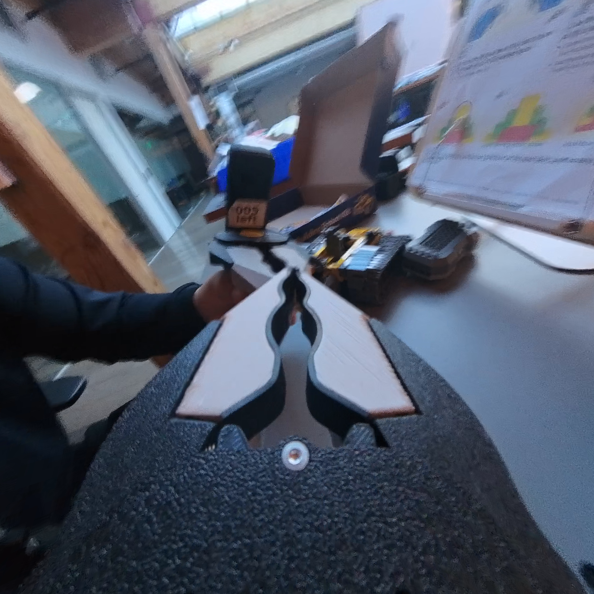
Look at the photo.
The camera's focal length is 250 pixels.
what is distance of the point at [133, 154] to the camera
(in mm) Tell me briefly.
The point at [133, 154] has a depth from the camera of 4581mm.

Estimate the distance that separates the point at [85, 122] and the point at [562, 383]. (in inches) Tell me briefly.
Measured in 3D, the distance from the point at [85, 122] to the point at [562, 383] is 209.2in.

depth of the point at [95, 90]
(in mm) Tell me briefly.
The point at [95, 90] sits 3983mm from the camera.

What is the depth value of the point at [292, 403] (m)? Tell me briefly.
Seen from the camera, the point at [292, 403] lies at a depth of 0.252m.

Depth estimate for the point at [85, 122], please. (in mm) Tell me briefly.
Relative to the camera, the point at [85, 122] sits at a depth of 3558mm.

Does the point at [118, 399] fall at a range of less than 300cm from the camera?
yes

